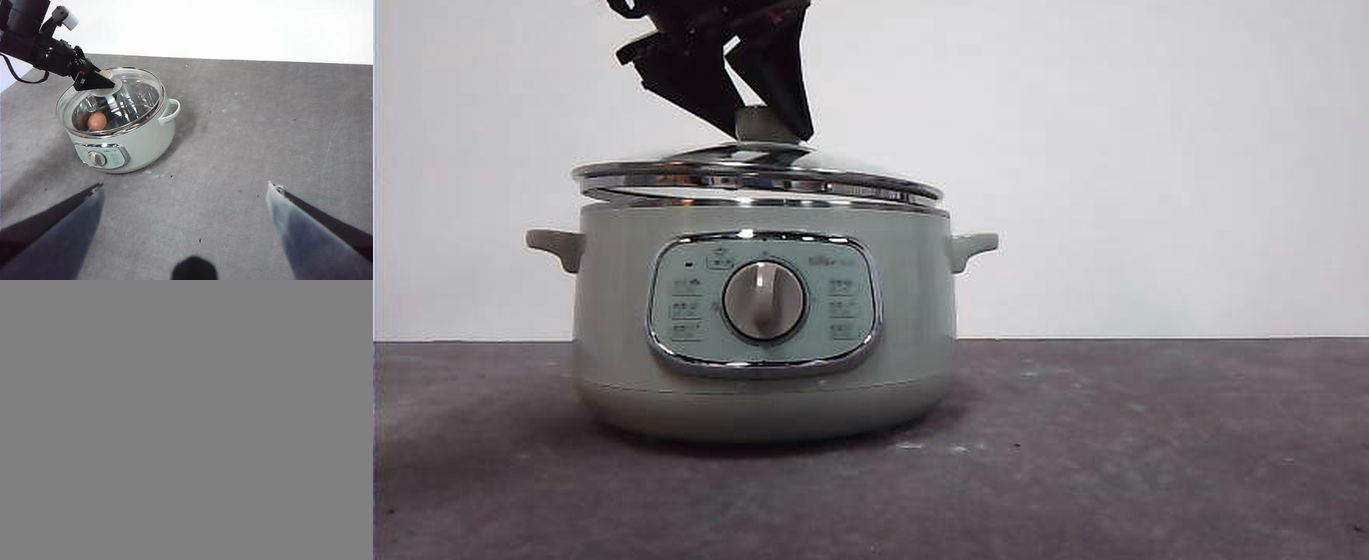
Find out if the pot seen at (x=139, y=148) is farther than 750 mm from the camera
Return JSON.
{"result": false}
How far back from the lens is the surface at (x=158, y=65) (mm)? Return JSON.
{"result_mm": 938}
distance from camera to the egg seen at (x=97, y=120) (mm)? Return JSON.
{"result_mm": 638}
